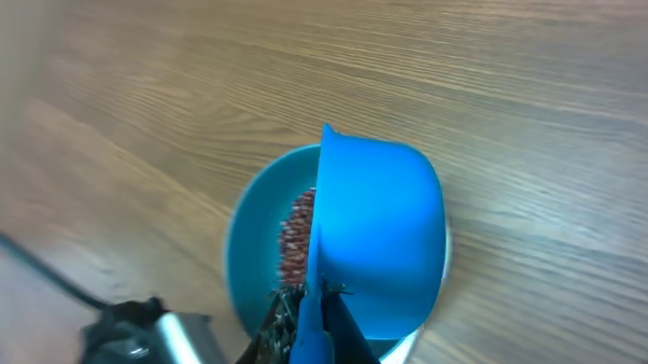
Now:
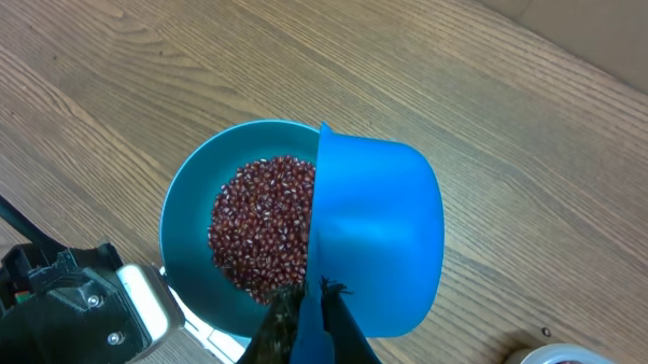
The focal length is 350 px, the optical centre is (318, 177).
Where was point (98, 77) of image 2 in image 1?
[183, 151]
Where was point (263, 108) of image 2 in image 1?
[315, 137]
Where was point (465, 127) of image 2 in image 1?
[541, 90]
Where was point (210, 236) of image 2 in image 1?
[281, 273]
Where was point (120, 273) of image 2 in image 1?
[159, 322]
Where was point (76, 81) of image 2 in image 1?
[169, 159]
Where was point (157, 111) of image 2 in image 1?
[229, 167]
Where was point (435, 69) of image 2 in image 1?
[485, 38]
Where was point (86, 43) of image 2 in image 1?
[171, 127]
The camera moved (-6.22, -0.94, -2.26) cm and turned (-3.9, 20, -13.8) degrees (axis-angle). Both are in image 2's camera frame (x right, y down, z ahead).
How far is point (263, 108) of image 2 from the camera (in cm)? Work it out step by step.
Same point in image 1: (315, 137)
Lens distortion: small
With the camera's turn undone = (315, 137) rotated by (3.9, -20, 13.8) degrees = (202, 94)
Shift in x = 202 - 263 = -61 px
Pixels from centre = 202 - 318 = -116 px
Depth = (focal length * move right - pixels from centre * move ahead) / shift = (350 * (-6.22) - (-116) * (-2.26)) / (-61) = (-2177 - 262.16) / (-61) = -2439.16 / (-61) = 40.0 cm
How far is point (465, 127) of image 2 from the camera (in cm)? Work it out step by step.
Same point in image 1: (541, 90)
Lens distortion: small
With the camera's turn undone = (541, 90) rotated by (3.9, -20, 13.8) degrees = (413, 114)
Shift in x = 413 - 465 = -52 px
Pixels from centre = 413 - 318 = 95 px
Depth = (focal length * move right - pixels from centre * move ahead) / shift = (350 * (-6.22) - 95 * (-2.26)) / (-52) = (-2177 - (-214.7)) / (-52) = -1962.3 / (-52) = 37.7 cm
